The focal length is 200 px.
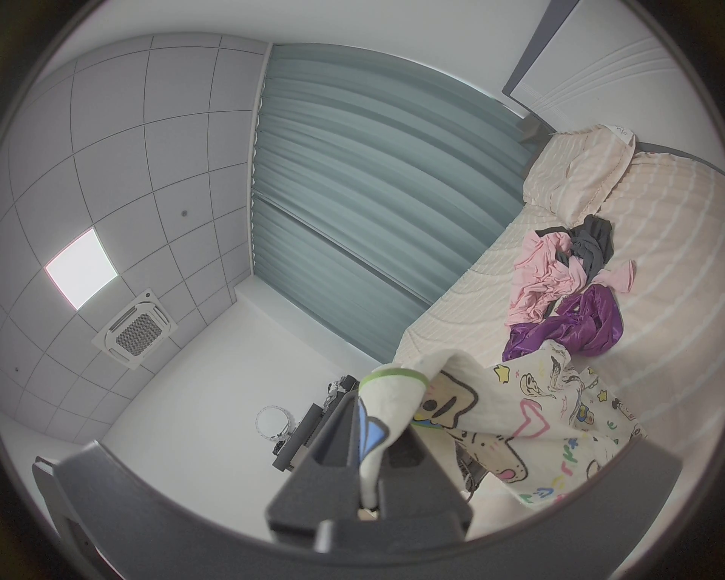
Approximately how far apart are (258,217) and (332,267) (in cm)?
129.4

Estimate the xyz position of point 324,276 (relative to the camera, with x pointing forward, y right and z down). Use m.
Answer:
(2.440, -0.470, -0.182)

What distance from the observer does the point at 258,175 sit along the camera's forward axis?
197.2 centimetres

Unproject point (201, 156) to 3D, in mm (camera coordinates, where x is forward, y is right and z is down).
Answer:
(1301, -1535, -1290)

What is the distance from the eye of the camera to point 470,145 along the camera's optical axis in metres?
1.056

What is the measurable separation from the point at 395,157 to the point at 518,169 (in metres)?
0.923

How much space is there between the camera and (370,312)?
243.6cm

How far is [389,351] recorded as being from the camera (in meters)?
2.748

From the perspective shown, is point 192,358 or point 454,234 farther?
point 192,358

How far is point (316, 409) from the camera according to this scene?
92.27 inches

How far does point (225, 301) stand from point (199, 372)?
4.152 feet

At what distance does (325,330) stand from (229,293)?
5.939 ft

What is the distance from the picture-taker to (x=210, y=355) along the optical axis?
8.408ft

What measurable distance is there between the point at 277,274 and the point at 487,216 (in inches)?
111.87

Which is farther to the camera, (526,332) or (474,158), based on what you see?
(474,158)

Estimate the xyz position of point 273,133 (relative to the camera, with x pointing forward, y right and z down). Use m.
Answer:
(1.560, -0.902, -1.616)

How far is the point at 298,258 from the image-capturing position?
248.0cm

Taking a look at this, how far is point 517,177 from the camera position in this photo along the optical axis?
1046 millimetres

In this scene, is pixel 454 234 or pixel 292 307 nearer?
pixel 454 234

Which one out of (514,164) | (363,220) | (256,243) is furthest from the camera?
(256,243)

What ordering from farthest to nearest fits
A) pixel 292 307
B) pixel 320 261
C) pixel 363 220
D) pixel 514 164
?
pixel 292 307 > pixel 320 261 > pixel 363 220 > pixel 514 164

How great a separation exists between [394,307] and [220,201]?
94.23 inches

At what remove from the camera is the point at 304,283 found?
8.930 feet
